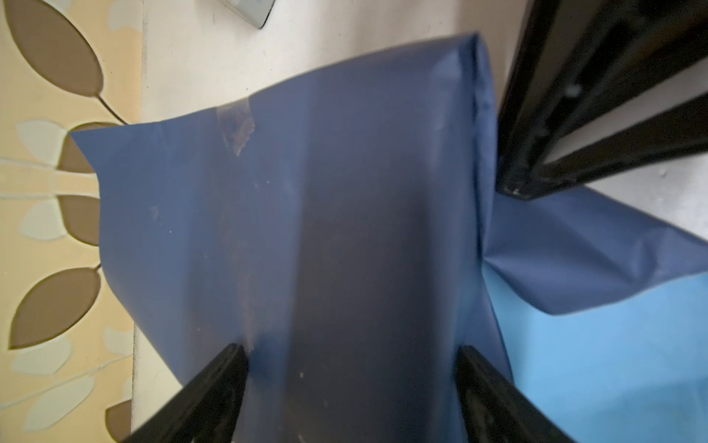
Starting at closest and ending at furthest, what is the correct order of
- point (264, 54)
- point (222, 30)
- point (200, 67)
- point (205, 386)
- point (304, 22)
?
point (205, 386)
point (304, 22)
point (264, 54)
point (222, 30)
point (200, 67)

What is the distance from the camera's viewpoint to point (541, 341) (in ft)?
0.342

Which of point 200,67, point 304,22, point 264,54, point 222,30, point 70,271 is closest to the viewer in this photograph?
point 304,22

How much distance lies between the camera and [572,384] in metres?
0.099

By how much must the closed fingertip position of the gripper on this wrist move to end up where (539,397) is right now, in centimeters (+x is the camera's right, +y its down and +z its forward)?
(8.0, 1.9, 1.0)

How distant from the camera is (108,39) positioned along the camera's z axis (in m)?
0.362

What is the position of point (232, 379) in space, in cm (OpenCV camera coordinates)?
(-4.2, 5.2, 8.6)

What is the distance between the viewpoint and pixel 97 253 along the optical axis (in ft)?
1.259

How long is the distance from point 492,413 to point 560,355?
0.170ft

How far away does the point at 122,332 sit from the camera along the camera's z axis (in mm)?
423

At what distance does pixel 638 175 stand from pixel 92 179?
571 millimetres

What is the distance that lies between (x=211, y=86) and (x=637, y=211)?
0.337m

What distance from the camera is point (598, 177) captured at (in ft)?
0.262

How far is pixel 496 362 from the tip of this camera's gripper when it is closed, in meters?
0.061

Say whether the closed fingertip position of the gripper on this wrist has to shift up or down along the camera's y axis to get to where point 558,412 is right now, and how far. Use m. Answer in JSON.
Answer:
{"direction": "down", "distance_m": 0.023}

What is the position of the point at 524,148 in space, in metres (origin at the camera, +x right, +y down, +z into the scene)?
(0.055, -0.022, 0.078)

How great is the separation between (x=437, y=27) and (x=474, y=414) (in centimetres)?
16.2

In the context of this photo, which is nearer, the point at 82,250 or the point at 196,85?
the point at 196,85

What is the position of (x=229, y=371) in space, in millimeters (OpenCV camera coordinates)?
(-42, 48, 84)

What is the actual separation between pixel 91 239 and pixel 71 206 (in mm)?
51

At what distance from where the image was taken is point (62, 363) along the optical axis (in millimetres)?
371

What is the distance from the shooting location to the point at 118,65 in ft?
1.228

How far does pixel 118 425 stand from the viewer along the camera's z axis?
0.438m

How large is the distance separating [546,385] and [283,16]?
0.275 m

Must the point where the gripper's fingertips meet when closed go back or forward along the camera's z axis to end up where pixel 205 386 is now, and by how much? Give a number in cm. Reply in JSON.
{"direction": "back", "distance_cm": 2.2}

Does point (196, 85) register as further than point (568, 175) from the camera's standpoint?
Yes

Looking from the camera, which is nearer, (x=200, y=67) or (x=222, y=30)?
(x=222, y=30)
